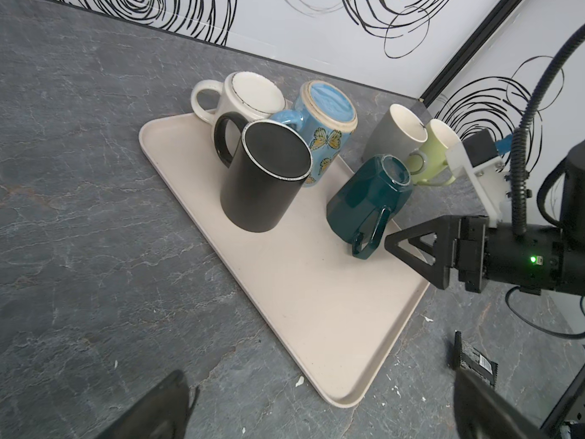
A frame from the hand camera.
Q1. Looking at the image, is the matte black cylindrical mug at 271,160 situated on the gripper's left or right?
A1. Confirmed: left.

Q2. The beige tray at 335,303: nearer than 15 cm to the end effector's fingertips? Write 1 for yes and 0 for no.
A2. 0

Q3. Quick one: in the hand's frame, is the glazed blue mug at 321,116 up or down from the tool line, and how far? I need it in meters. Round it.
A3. The up/down offset of the glazed blue mug at 321,116 from the tool axis, in gripper coordinates, is 0.04 m up.

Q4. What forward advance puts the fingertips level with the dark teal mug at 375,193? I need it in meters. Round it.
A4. About 0.27 m, forward only.

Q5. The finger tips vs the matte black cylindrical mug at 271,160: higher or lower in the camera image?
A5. The finger tips are lower in the camera image.

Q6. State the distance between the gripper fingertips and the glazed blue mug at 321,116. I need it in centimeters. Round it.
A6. That's about 30 cm.

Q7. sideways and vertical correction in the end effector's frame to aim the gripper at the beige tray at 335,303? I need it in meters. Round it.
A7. To center the beige tray at 335,303 on the tool axis, the gripper moves 0.02 m right and 0.16 m down.

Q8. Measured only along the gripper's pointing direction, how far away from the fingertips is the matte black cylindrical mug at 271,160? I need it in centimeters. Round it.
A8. It's 22 cm.

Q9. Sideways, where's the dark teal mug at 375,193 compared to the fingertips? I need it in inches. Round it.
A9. For the dark teal mug at 375,193: 3 in right.

